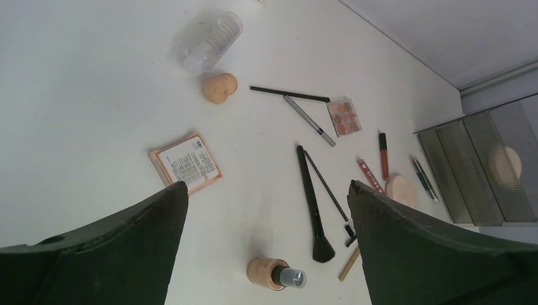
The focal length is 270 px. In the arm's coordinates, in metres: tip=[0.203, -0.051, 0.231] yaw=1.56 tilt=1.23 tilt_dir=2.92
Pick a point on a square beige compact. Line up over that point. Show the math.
Square beige compact: at (341, 108)
Spot straight below the gripper: (173, 213)
Error right in the picture ~ 0.301 m
Error up in the picture ~ 0.215 m
Picture right, in the arm's axes = (cos(yaw), sin(yaw)) = (cos(1.56), sin(1.56)) = (0.011, 1.000)
Picture up, in the arm's axes = (-sin(yaw), cos(yaw)) = (-1.000, 0.011)
Move = error right * picture right + error up * picture up = 0.301 * (0.011, 1.000) + 0.215 * (-1.000, 0.011) = (-0.212, 0.303) m
Target = tip + move = (0.203, -0.051) + (-0.212, 0.303) = (-0.009, 0.252) m
Distance to move = sqrt((-0.212)**2 + 0.303**2) = 0.370 m
Lined up to begin with (within 0.02 m)? 0.370 >= 0.02, so no
